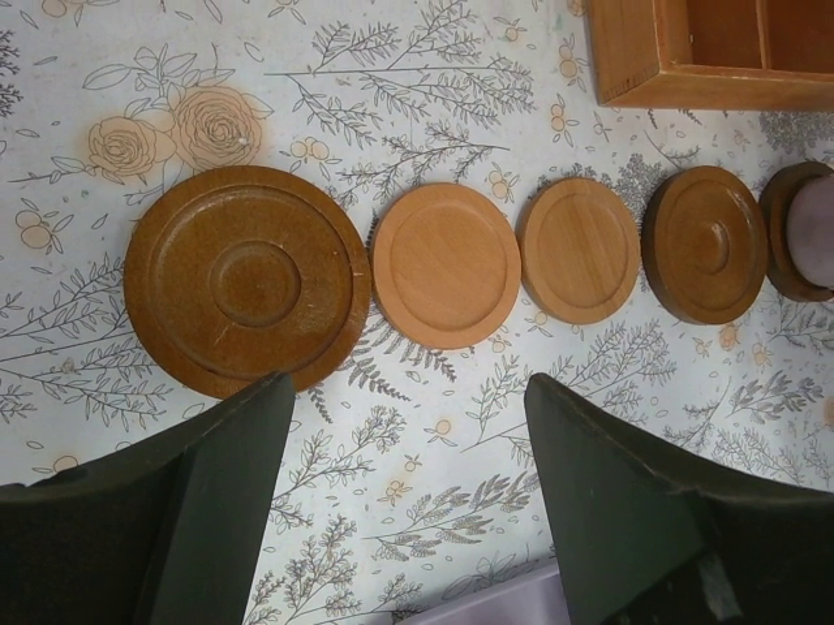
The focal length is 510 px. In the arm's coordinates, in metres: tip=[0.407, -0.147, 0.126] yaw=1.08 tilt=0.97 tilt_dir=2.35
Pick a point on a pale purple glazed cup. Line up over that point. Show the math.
Pale purple glazed cup: pixel (812, 208)
Where the gripper would land: (326, 364)
Offset right in the picture: about 0.338 m
Offset up in the picture: about 0.104 m
Picture right, in the arm's axes = (cos(yaw), sin(yaw)) = (cos(1.08), sin(1.08)) = (0.471, 0.882)
Picture up, in the arm's axes = (-sin(yaw), cos(yaw)) = (-0.882, 0.471)
Move = offset right * picture right + offset up * picture up = 0.338 * (0.471, 0.882) + 0.104 * (-0.882, 0.471) = (0.067, 0.347) m
Target = tip + move = (0.407, -0.147) + (0.067, 0.347) = (0.474, 0.200) m
Distance to move = sqrt(0.067^2 + 0.347^2) = 0.353 m
Lined up before the move (within 0.02 m)? 0.353 >= 0.02, so no
